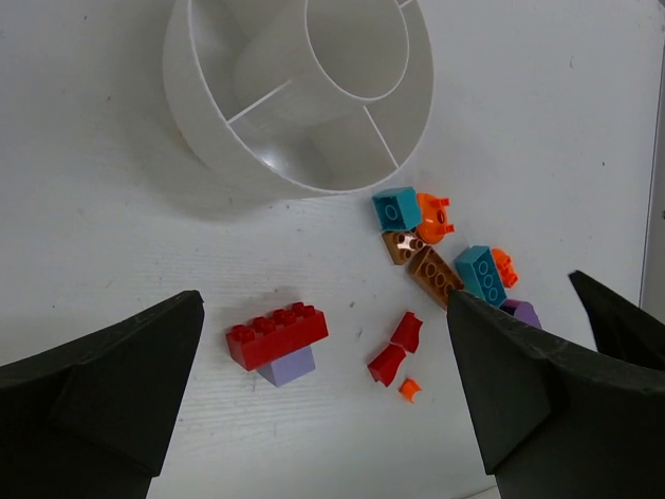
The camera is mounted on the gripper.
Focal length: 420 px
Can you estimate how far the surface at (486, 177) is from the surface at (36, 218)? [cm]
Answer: Roughly 39.0 centimetres.
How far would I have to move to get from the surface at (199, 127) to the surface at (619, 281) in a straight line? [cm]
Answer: Looks like 64.7 centimetres.
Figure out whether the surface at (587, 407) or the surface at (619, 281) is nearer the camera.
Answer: the surface at (587, 407)
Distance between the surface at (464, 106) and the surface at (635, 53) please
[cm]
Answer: It comes to 40.3 centimetres.
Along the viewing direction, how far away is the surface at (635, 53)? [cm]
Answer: Somewhere near 60.6 centimetres.
